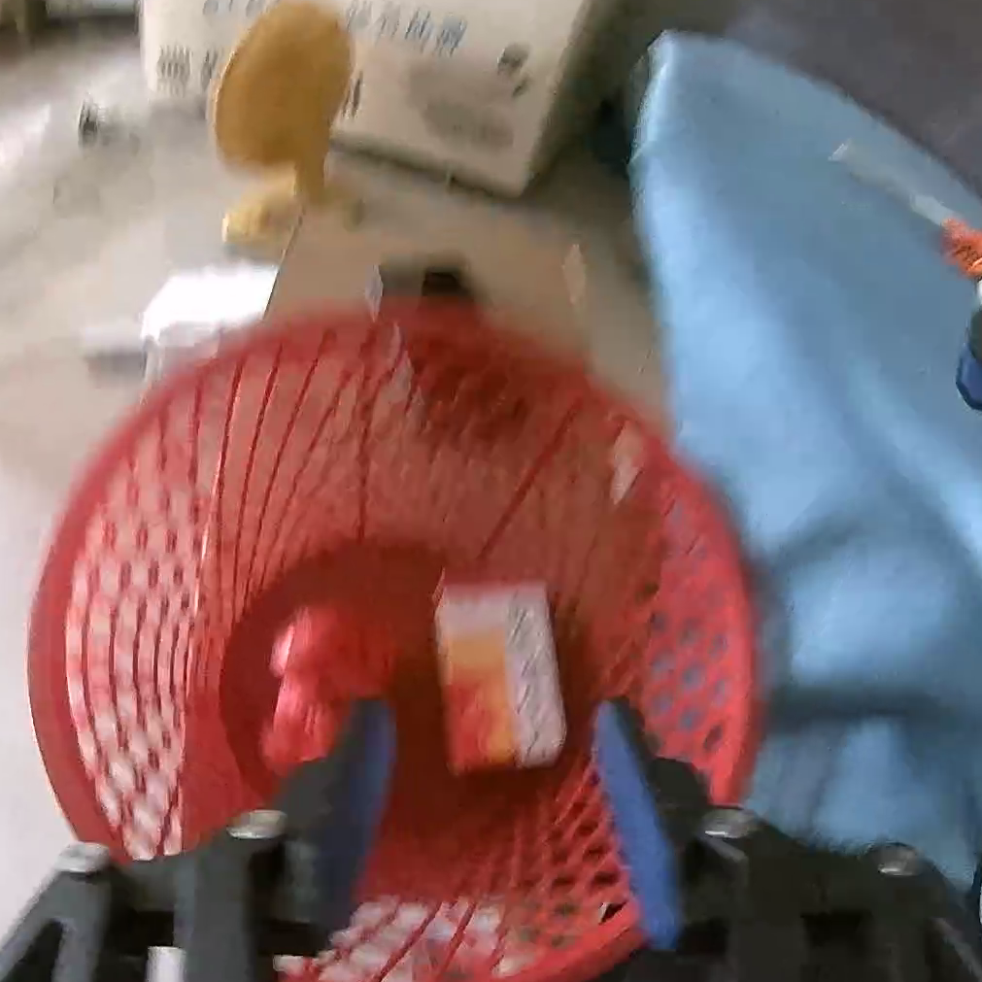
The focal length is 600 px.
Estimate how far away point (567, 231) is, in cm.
109.7
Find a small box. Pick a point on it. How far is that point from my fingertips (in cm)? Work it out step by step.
Where the fingertips would meet: at (488, 714), depth ~ 13.1 cm
Small box: at (497, 679), depth ~ 25.2 cm
Ahead = object depth - fingertip depth = 25.2 - 13.1 = 12.1 cm
Right of the fingertips ~ 0.4 cm
Down from the fingertips ~ 1.7 cm
Total distance = sqrt(ahead**2 + right**2 + down**2) = sqrt(12.1**2 + 0.4**2 + 1.7**2) = 12.2 cm
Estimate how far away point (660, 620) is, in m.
0.226
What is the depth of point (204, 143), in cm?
103.1
